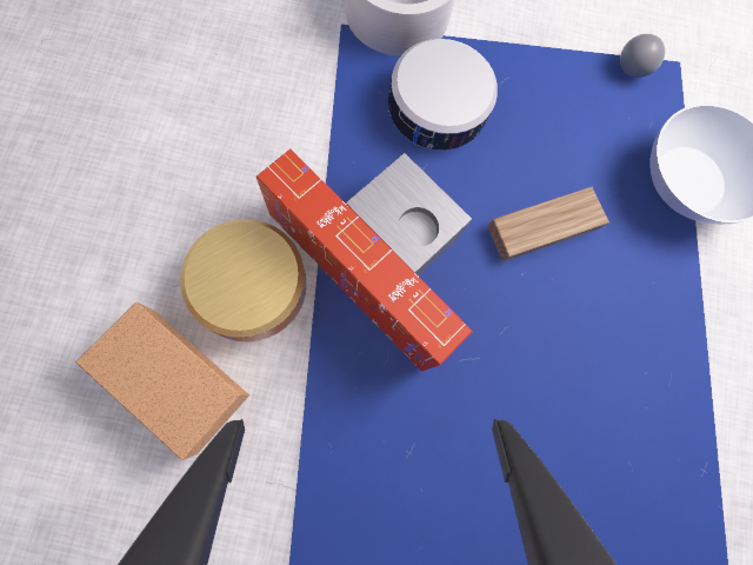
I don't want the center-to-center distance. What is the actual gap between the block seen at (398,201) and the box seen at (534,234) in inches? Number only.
1
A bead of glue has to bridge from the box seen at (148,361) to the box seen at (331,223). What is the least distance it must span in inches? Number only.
4
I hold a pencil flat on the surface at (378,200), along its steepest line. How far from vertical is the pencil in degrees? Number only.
90
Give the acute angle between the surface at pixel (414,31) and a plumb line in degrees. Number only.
0
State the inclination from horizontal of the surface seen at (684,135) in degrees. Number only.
50
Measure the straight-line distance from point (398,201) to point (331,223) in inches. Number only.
2
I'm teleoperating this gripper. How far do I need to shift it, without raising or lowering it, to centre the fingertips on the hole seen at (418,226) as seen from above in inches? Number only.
5
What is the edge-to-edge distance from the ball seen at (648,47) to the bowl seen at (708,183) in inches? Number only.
2
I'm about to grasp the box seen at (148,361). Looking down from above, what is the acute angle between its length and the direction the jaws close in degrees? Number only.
40
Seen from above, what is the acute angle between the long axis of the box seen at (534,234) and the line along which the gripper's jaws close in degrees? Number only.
20
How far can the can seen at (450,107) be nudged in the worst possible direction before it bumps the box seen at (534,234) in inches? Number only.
3
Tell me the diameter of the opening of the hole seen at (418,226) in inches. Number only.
1
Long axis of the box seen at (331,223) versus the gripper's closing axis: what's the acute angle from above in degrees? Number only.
46
